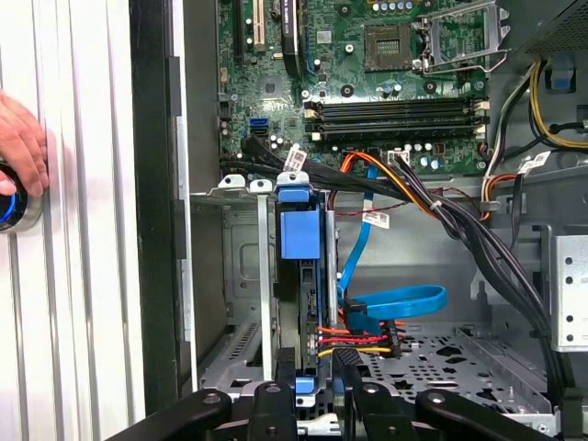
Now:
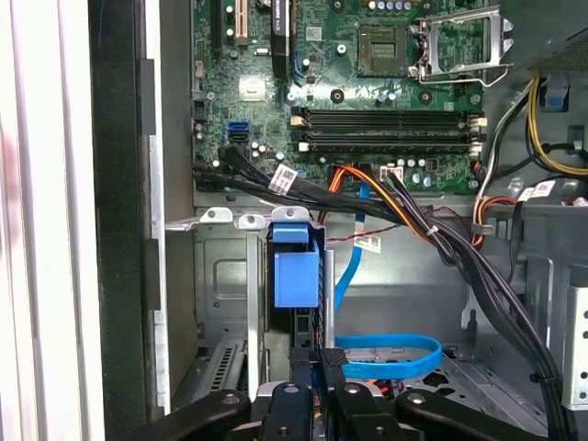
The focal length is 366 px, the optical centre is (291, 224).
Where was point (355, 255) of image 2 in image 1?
[364, 230]
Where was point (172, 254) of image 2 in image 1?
[200, 230]
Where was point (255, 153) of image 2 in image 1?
[274, 145]
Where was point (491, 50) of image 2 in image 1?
[489, 37]
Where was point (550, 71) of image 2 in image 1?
[549, 53]
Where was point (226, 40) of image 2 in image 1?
[247, 48]
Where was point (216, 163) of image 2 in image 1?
[240, 155]
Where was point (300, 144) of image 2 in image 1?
[313, 134]
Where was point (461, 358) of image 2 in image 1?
[478, 336]
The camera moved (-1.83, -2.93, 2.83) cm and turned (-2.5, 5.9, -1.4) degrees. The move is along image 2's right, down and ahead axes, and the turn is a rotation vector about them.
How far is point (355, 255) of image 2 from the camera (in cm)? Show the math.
In image 1: (364, 230)
Lens distortion: small
Corrected for the turn = (364, 230) rotated by (2.5, -5.9, 1.4) degrees = (326, 215)
Shift in y = 215 - 255 = -40 px
Pixels from centre = 215 - 224 = -9 px
Depth = (focal length * move down - pixels from centre * move ahead) / shift = (366 * (-2.93) - (-9) * 2.83) / (-40) = (-1072.38 - (-25.47)) / (-40) = -1046.91 / (-40) = 26.2 cm
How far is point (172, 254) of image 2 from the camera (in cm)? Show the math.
In image 1: (200, 230)
Lens distortion: small
Corrected for the turn = (200, 230) rotated by (2.5, -5.9, 1.4) degrees = (159, 211)
Shift in y = 211 - 254 = -43 px
Pixels from centre = 211 - 224 = -13 px
Depth = (focal length * move down - pixels from centre * move ahead) / shift = (366 * (-2.93) - (-13) * 2.83) / (-43) = (-1072.38 - (-36.79)) / (-43) = -1035.59 / (-43) = 24.1 cm
